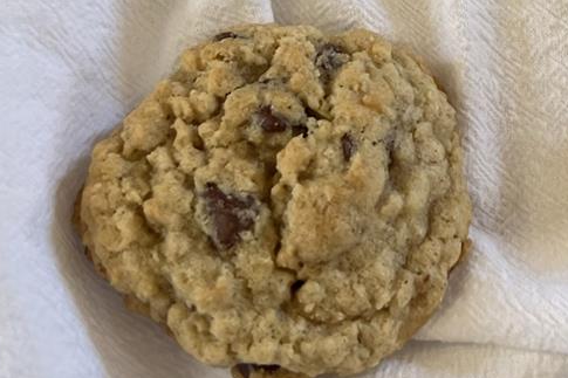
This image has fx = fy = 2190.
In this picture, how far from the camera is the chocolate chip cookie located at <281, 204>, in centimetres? 43.0 centimetres.
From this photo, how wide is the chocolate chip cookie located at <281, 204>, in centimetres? 7.5 centimetres.
